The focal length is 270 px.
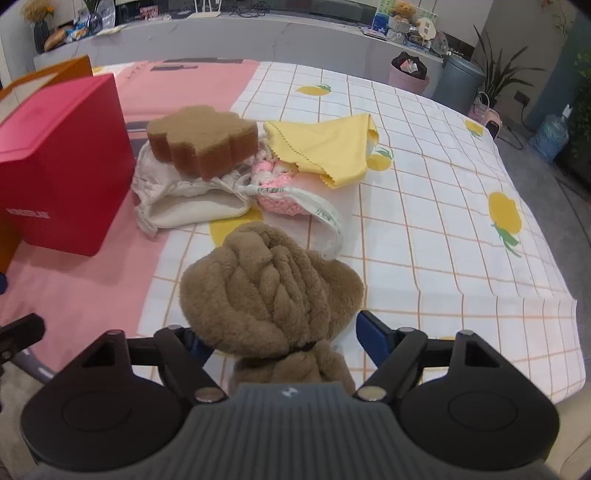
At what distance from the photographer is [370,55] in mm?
1245

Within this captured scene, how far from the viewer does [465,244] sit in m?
0.26

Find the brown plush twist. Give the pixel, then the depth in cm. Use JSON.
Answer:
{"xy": [272, 292], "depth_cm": 10.1}

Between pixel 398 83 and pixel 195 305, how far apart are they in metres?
1.40

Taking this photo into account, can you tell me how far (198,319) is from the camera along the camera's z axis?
0.298 feet

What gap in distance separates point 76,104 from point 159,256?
14.1 cm

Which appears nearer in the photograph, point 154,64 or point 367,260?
point 367,260

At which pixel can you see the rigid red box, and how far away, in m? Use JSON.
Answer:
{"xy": [63, 163], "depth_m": 0.136}

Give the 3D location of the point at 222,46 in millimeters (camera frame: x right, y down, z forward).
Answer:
(-409, -1190, 1273)

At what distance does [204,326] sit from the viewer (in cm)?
9.0

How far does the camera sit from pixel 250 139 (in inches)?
8.97

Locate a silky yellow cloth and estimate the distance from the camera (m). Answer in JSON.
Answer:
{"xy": [321, 146], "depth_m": 0.229}

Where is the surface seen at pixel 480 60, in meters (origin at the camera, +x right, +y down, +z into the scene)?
(1.309, -1.302, 1.237)

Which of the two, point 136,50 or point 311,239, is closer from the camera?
point 311,239

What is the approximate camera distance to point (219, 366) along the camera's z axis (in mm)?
169

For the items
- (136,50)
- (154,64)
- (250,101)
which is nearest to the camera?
(250,101)

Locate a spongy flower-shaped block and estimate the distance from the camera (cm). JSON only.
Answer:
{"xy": [202, 139], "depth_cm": 20.7}

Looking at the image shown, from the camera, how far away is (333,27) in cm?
117.5

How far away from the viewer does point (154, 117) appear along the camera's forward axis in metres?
0.31

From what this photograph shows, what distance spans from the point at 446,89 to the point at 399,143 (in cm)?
133.3

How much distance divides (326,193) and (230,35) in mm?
1590
